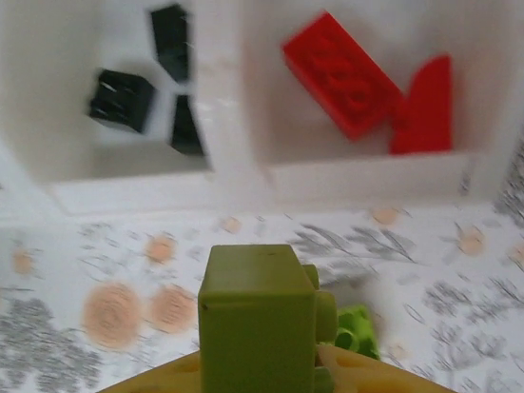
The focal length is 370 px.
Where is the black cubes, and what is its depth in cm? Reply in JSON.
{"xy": [135, 91], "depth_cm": 22.4}
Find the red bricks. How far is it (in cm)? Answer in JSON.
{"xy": [344, 72], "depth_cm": 19.7}
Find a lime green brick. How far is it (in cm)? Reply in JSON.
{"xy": [257, 329], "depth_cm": 6.4}
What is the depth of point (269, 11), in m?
0.229
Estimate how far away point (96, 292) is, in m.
0.241
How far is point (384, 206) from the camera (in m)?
0.182
